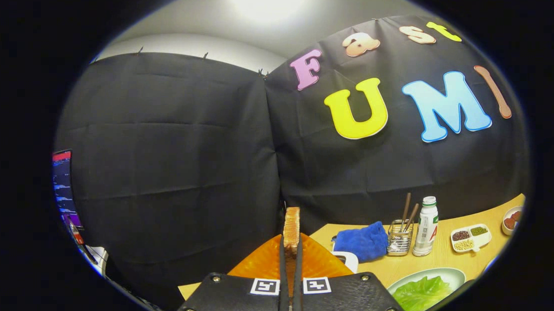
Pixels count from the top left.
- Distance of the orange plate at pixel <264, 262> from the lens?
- 8.3 cm
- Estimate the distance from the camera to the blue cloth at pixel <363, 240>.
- 36.6 cm
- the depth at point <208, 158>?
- 77.6 cm
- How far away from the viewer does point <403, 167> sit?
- 49.6 cm
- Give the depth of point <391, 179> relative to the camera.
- 53.5 cm
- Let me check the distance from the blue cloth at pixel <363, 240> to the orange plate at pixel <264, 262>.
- 43.6 cm
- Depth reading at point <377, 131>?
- 58.8 cm
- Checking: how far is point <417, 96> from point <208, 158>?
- 100.1 cm
